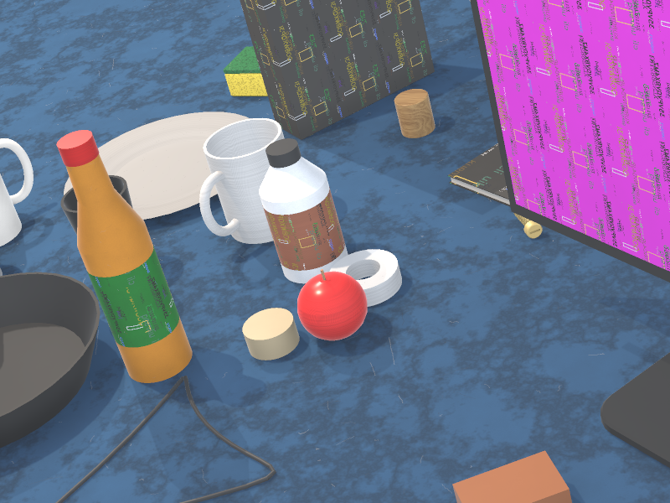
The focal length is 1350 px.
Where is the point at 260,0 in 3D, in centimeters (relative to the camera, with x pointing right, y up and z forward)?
(-7.8, 26.4, 141.9)

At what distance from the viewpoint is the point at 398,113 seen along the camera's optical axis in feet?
4.734

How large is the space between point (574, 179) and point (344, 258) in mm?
292

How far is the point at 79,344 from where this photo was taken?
1.260 metres

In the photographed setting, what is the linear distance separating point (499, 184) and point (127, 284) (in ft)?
1.280

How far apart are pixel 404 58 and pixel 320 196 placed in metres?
0.372

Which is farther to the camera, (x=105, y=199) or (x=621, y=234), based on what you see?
(x=105, y=199)

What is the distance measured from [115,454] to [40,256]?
14.78 inches

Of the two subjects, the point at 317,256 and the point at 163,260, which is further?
the point at 163,260

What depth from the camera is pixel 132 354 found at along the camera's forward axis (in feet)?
3.849

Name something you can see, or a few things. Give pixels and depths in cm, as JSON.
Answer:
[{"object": "cylinder", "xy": [414, 113], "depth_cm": 143.1}]

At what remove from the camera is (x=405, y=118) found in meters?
1.437

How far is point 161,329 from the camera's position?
1165 millimetres

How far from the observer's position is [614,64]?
2.996 feet

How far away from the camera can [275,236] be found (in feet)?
4.093

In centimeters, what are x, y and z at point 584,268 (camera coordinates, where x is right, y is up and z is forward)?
(21.7, -1.5, 117.7)

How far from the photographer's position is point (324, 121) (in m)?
1.514
